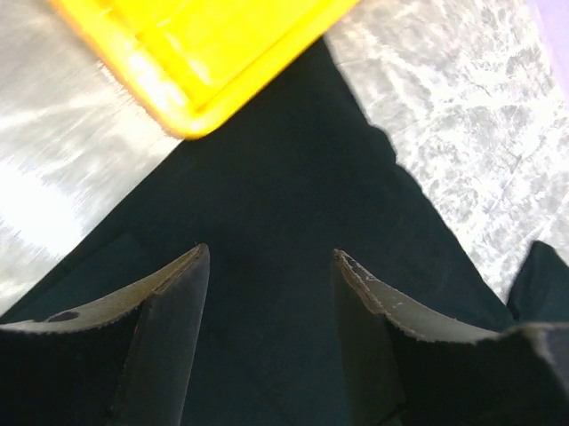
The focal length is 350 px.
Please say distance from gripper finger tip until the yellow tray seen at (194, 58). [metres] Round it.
It's 0.18 m.
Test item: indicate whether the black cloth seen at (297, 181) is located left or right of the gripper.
Should be right.
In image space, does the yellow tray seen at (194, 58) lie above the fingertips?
Yes.
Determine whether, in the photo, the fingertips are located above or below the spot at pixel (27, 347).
In the photo, the fingertips are above the spot at pixel (27, 347).
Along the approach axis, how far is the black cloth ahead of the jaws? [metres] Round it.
Looks like 0.13 m.
